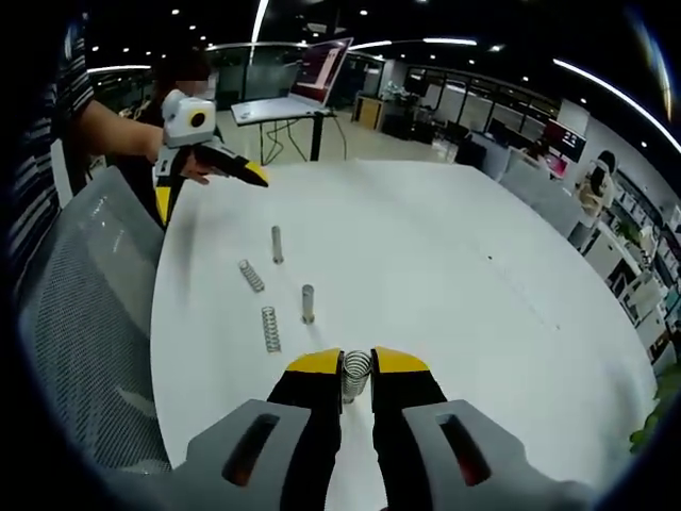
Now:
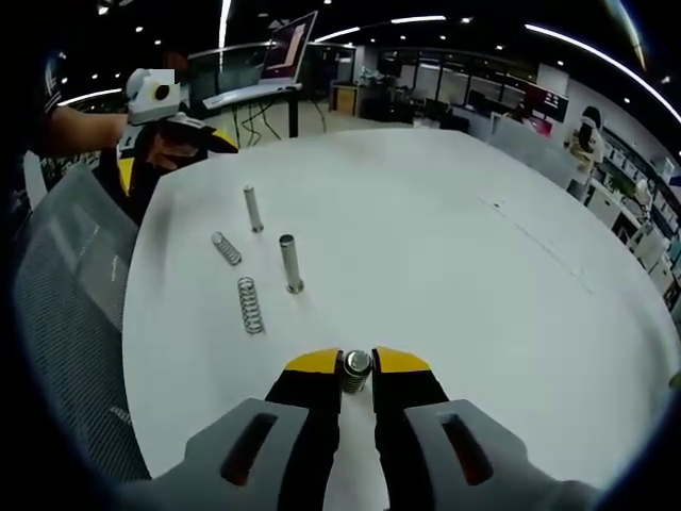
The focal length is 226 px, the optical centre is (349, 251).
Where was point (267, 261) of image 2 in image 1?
[286, 292]
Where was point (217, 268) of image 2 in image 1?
[241, 292]
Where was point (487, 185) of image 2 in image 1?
[488, 233]
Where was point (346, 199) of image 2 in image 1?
[357, 240]
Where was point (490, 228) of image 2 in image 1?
[479, 280]
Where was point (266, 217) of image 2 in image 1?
[286, 249]
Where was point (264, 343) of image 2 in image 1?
[279, 360]
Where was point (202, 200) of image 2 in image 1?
[227, 219]
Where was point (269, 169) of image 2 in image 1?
[291, 196]
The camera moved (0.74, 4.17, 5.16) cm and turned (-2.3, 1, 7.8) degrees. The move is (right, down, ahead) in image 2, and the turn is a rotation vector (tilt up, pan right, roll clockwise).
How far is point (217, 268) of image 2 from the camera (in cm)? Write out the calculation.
Match in image 1: (241, 292)
Lens distortion: too large to triangulate
Depth ≈ 21.2 cm
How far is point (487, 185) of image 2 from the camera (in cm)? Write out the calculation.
Match in image 1: (488, 233)
Lens distortion: too large to triangulate
Depth ≈ 43.1 cm
